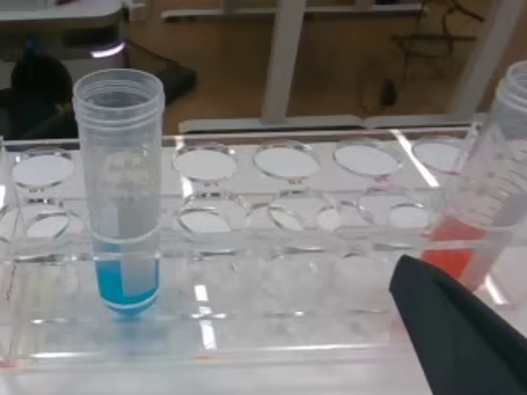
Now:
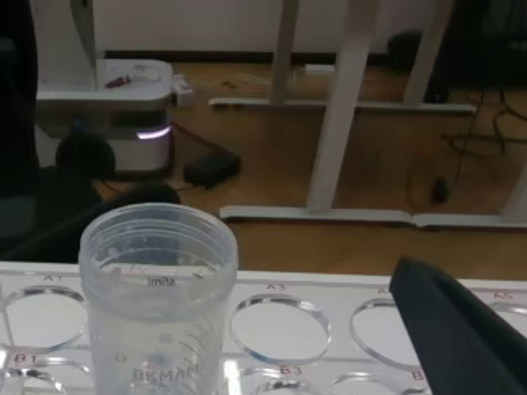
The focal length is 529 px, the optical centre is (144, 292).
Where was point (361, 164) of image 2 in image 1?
[314, 71]
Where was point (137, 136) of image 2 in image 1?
[91, 55]
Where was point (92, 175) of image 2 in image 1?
[51, 99]
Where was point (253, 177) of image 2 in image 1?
[209, 90]
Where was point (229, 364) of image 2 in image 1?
[173, 189]
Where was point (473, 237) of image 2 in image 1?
hidden
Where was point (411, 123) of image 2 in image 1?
[363, 26]
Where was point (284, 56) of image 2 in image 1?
out of view
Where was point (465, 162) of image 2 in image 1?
[413, 63]
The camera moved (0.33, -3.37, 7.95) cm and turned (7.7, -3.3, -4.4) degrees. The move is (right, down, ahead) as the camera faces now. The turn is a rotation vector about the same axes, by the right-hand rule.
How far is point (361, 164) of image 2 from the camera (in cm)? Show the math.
Match in image 1: (314, 71)
Lens distortion: small
With the camera's turn undone = (314, 71) rotated by (-7.7, 3.3, 4.4) degrees = (353, 161)
Disparity in x = 353 - 361 = -8 px, too small to triangulate
Estimated depth ≈ 194.3 cm
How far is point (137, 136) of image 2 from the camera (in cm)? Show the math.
Match in image 1: (91, 55)
Lens distortion: small
With the camera's turn undone = (91, 55) rotated by (-7.7, 3.3, 4.4) degrees = (138, 135)
Disparity in x = 138 - 137 = 1 px, too small to triangulate
Estimated depth ≈ 174.1 cm
